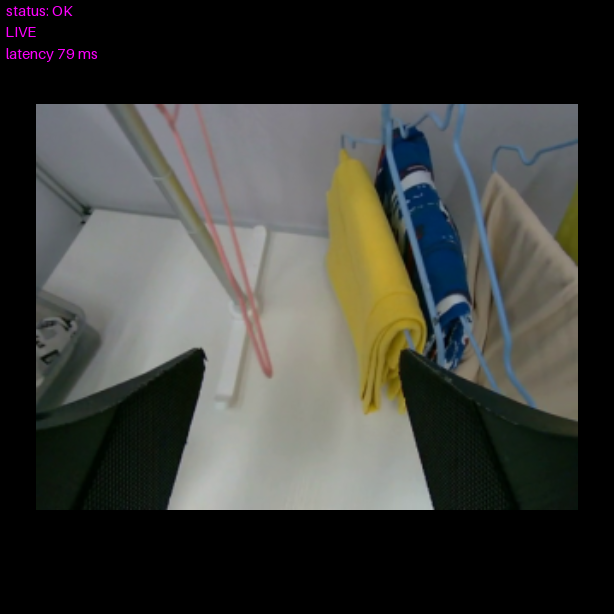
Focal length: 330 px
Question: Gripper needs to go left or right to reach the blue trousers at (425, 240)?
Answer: right

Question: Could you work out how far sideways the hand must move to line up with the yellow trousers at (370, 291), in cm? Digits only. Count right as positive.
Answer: 6.1

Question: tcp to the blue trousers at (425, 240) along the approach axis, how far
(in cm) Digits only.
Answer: 17.5

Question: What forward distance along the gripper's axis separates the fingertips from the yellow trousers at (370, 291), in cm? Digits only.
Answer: 12.2

